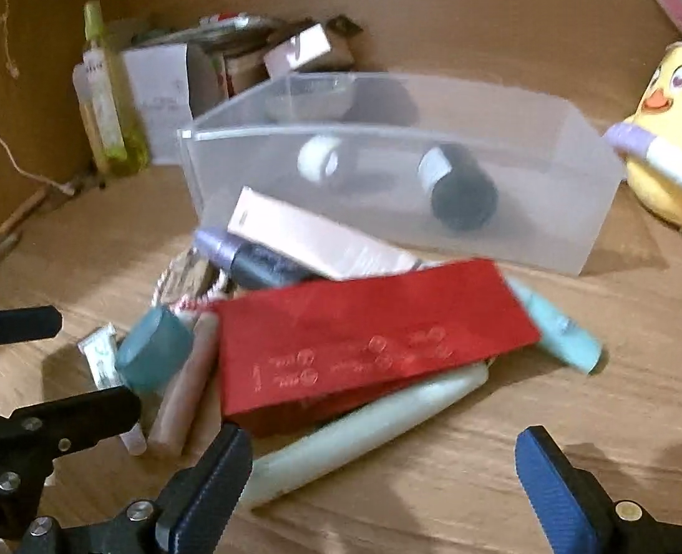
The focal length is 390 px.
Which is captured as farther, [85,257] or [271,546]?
[85,257]

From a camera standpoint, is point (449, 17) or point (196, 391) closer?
point (196, 391)

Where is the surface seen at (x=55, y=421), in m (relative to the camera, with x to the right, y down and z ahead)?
(-0.096, 0.042, 0.094)

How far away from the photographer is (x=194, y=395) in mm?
148

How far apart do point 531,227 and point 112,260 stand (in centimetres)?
28.3

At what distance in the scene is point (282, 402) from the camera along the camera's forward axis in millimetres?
125

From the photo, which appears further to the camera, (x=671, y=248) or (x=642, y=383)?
(x=671, y=248)

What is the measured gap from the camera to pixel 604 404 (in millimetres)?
134

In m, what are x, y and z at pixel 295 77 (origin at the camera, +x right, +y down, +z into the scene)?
(-0.045, -0.185, 0.321)

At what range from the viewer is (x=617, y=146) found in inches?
9.47

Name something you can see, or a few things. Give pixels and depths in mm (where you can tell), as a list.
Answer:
- clear plastic bin (545, 224)
- blue tape roll (152, 349): 145 mm
- dark spray bottle (455, 186): 192 mm
- small white roll (319, 160): 204 mm
- pale green tube (364, 436): 125 mm
- red box (370, 330): 144 mm

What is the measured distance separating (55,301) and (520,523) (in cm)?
31.1

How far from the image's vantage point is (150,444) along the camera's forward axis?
12.8 centimetres

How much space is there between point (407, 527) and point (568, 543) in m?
0.06

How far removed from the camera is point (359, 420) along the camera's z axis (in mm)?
127

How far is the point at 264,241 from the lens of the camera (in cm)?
21.3

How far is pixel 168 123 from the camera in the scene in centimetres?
35.7

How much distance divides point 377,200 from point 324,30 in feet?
0.78
